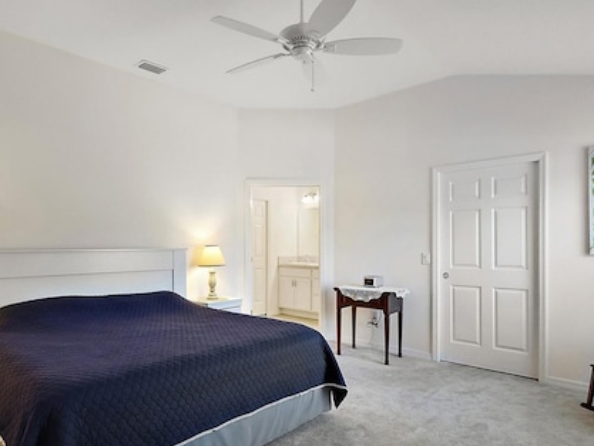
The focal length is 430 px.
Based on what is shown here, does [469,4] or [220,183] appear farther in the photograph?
[220,183]

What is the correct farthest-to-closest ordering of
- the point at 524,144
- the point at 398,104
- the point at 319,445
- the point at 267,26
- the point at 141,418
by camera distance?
1. the point at 398,104
2. the point at 524,144
3. the point at 267,26
4. the point at 319,445
5. the point at 141,418

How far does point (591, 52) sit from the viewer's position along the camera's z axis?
10.7 feet

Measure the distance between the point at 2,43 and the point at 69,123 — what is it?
2.39 ft

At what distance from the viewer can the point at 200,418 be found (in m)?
2.07

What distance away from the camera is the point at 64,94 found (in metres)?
3.66

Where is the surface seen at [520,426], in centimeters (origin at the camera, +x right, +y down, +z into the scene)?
(145, 133, 286)

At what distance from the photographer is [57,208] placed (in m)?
3.59

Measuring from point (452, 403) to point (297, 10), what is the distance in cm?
306

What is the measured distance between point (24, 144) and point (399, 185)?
11.9 feet

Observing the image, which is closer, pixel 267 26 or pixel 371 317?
pixel 267 26

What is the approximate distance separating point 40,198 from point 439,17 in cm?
334

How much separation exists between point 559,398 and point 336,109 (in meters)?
3.68

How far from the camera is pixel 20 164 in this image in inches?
133

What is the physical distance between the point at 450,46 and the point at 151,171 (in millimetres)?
2915

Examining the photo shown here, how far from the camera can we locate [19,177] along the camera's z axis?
3.35 m

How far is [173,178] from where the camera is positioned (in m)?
4.50

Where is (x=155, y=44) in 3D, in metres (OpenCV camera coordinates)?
(-1.17, -1.46, 3.57)

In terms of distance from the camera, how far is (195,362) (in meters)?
2.15

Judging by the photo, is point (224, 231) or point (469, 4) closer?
point (469, 4)

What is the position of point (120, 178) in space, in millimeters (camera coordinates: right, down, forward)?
(-1696, -416, 4049)

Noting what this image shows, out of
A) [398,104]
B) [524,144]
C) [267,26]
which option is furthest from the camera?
[398,104]

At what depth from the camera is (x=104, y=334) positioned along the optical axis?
2.68 meters
